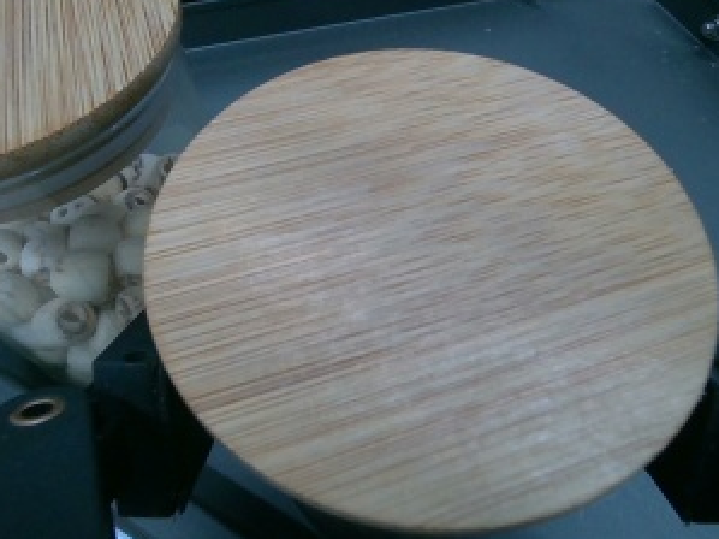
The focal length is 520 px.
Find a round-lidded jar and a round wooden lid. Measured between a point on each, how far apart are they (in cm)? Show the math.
Round-lidded jar: pixel (22, 87), depth: about 7.4 cm
Round wooden lid: pixel (434, 304), depth: about 5.4 cm
Difference in the image plane: about 6.3 cm
Depth difference = 7.4 - 5.4 = 2.0 cm
Total distance = sqrt(difference in the image plane^2 + depth difference^2) = sqrt(6.3^2 + 2.0^2) = 6.6 cm
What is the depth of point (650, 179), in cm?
6.3
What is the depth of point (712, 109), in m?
0.20
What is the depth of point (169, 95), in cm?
8.7
